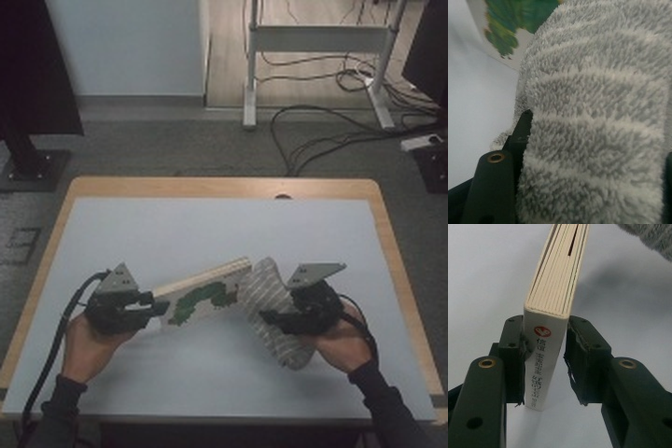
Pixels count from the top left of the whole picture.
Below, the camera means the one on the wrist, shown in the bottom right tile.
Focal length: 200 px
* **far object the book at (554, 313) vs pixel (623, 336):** Pixel (623, 336)
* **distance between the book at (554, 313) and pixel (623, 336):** 17.3 cm
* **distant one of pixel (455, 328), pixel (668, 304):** Pixel (668, 304)
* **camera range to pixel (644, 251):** 33.4 cm
